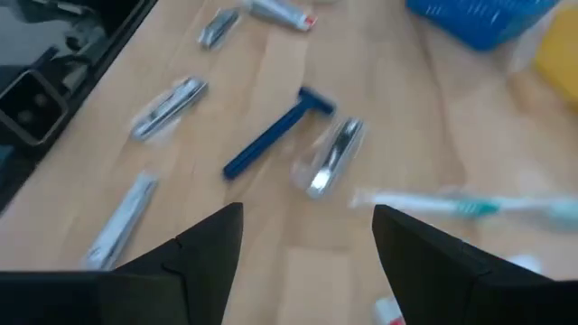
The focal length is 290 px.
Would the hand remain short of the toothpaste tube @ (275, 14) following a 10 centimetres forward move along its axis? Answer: Yes
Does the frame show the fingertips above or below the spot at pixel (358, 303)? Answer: The fingertips appear above the spot at pixel (358, 303) in the frame.
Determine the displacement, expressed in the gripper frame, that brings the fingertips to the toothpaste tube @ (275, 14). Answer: Move 0.9 inches to the left, 3.9 inches up and 11.3 inches forward.
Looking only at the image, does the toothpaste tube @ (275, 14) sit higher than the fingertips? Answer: Yes.
